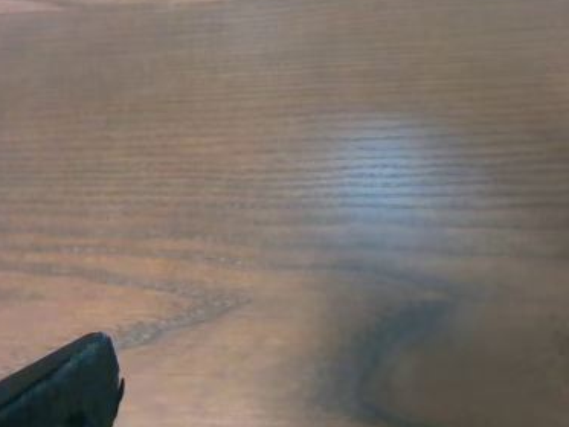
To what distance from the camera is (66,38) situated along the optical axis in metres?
0.298

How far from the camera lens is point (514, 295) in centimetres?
18.2

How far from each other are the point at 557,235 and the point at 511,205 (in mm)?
22

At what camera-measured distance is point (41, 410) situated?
85 mm

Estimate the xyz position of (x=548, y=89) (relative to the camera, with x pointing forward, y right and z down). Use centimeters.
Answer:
(22.0, 12.6, -5.9)

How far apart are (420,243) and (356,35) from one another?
0.124m

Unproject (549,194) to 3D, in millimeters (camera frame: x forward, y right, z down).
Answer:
(197, 112, -8)

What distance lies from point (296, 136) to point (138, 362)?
0.117 metres

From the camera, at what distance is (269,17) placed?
27.7 centimetres

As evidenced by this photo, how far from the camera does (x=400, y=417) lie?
0.566 feet

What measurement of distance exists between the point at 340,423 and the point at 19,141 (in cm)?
21.0

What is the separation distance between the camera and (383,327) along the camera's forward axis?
18.7cm

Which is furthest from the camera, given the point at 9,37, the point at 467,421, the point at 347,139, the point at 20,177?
the point at 9,37

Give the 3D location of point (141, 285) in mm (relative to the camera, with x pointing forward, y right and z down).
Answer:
(216, -58, 30)

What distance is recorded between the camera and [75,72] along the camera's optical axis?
0.283 metres

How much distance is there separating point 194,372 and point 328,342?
5.2cm

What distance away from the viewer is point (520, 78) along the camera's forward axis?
0.226m

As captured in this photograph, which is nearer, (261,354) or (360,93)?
(261,354)

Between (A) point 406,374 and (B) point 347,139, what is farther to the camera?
(B) point 347,139

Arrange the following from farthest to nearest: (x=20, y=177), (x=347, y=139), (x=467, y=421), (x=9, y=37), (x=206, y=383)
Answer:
(x=9, y=37)
(x=20, y=177)
(x=347, y=139)
(x=206, y=383)
(x=467, y=421)

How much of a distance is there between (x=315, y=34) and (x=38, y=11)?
0.175m

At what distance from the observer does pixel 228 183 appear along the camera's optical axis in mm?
230

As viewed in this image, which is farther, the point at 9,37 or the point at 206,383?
the point at 9,37
